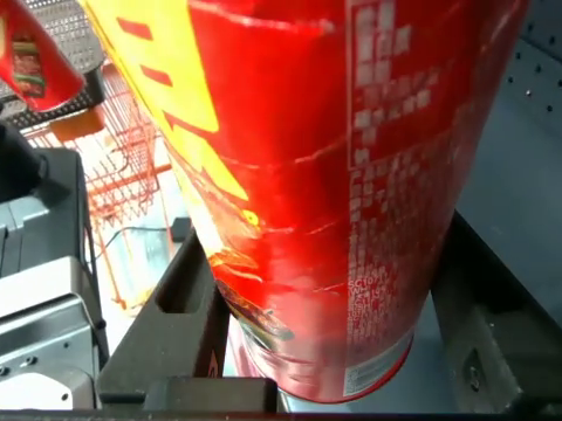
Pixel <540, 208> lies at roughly 291 millimeters from the camera.
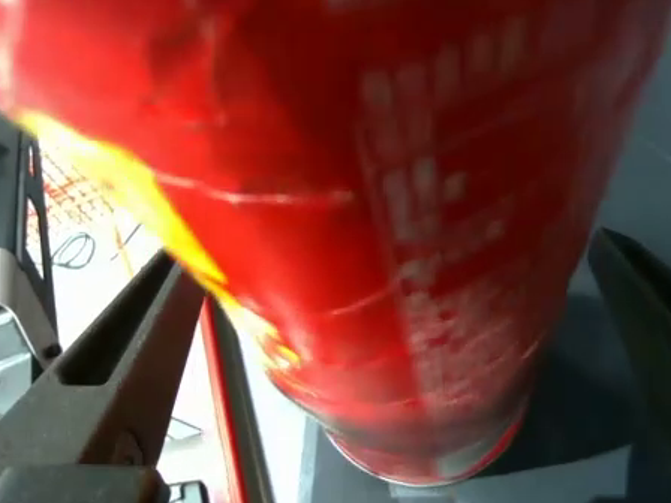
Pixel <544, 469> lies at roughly 144 millimeters from the camera.
